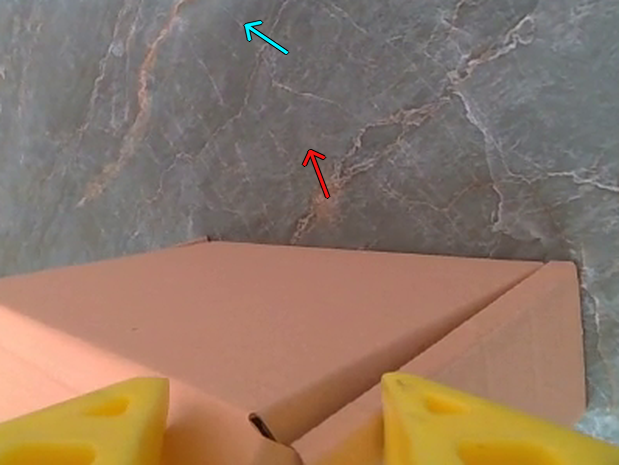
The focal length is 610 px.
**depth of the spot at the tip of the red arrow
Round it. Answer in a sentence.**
The spot at the tip of the red arrow has a depth from the camera of 21 cm.

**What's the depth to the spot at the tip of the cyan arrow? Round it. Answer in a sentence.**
The camera is separated from the spot at the tip of the cyan arrow by 21 cm.

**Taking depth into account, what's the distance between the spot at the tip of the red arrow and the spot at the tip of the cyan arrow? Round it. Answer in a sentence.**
The actual distance between the spot at the tip of the red arrow and the spot at the tip of the cyan arrow is close to 5 cm.

